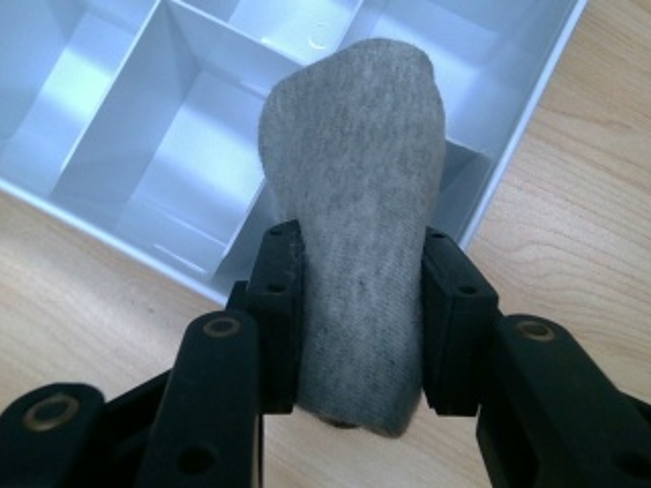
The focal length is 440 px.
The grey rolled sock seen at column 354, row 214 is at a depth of 8 cm.
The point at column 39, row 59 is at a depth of 19 cm.
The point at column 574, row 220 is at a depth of 20 cm.
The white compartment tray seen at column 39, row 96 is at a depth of 20 cm.
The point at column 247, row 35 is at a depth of 15 cm.
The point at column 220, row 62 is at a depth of 18 cm.
